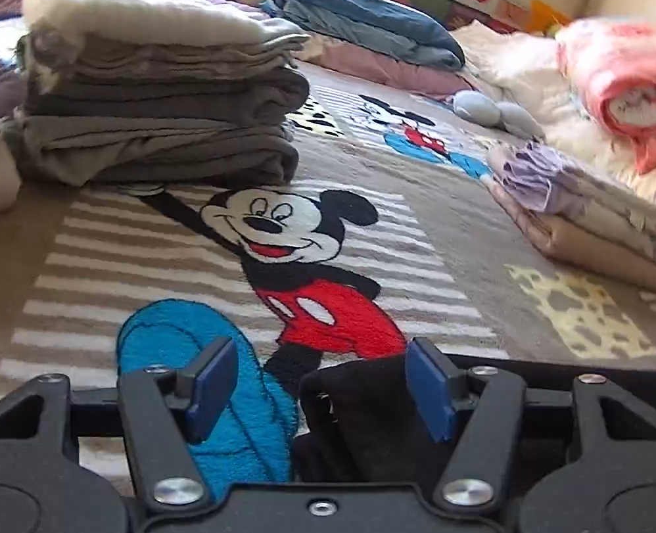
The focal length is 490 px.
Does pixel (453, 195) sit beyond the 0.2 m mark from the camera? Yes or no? yes
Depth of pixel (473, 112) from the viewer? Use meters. 1.07 m
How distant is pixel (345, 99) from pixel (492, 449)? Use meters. 0.84 m
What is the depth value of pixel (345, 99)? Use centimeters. 85 cm
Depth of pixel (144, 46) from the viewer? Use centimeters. 31 cm
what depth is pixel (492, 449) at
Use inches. 3 in
